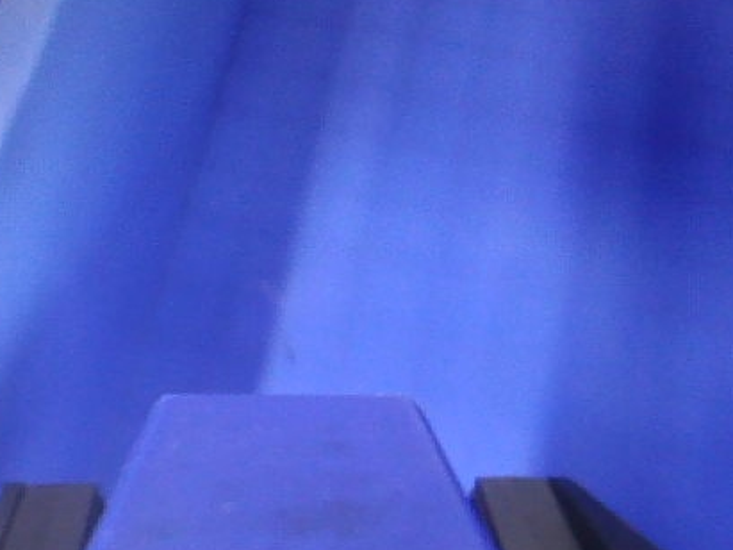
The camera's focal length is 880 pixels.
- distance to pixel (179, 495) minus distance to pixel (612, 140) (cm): -34.6
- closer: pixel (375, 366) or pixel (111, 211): pixel (111, 211)
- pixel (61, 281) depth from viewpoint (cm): 29.3
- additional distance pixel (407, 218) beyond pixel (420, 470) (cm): 31.8
